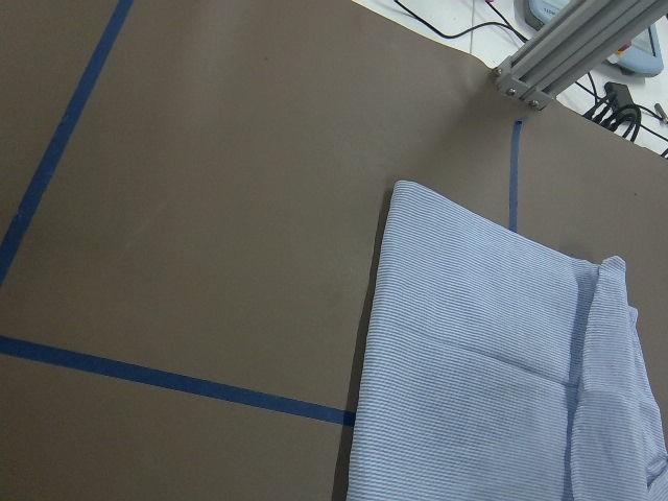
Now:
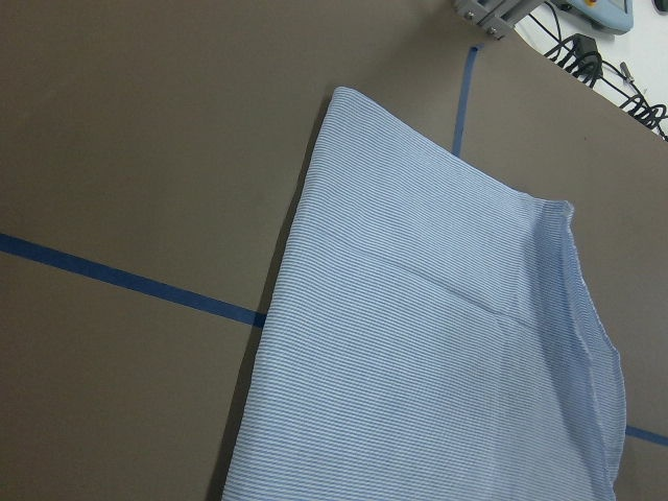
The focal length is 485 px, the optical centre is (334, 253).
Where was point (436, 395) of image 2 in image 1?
[525, 479]
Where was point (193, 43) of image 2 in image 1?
[267, 158]
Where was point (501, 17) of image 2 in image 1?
[542, 90]
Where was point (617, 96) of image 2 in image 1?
[658, 143]
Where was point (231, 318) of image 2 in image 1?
[323, 422]
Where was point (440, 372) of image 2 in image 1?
[526, 454]
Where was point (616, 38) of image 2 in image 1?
[647, 80]
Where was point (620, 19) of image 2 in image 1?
[650, 63]
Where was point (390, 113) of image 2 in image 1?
[449, 197]
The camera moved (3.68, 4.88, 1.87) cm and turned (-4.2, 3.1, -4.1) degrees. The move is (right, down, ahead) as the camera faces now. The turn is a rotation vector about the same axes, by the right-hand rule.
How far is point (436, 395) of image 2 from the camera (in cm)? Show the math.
In image 1: (525, 479)
Lens distortion: small
Corrected for the turn = (525, 479) rotated by (4.2, -3.1, 4.1) degrees = (475, 445)
Disparity in y = 445 - 395 = 50 px
Pixels from centre = 445 - 253 = 192 px
Depth = (focal length * move down - pixels from centre * move ahead) / disparity = (485 * 4.88 - 192 * 1.87) / 50 = (2366.8 - 359.04) / 50 = 2007.76 / 50 = 40.2 cm
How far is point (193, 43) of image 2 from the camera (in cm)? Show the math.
In image 1: (267, 158)
Lens distortion: small
Corrected for the turn = (267, 158) rotated by (4.2, -3.1, 4.1) degrees = (247, 114)
Disparity in y = 114 - 43 = 71 px
Pixels from centre = 114 - 253 = -139 px
Depth = (focal length * move down - pixels from centre * move ahead) / disparity = (485 * 4.88 - (-139) * 1.87) / 71 = (2366.8 - (-259.93)) / 71 = 2626.73 / 71 = 37.0 cm
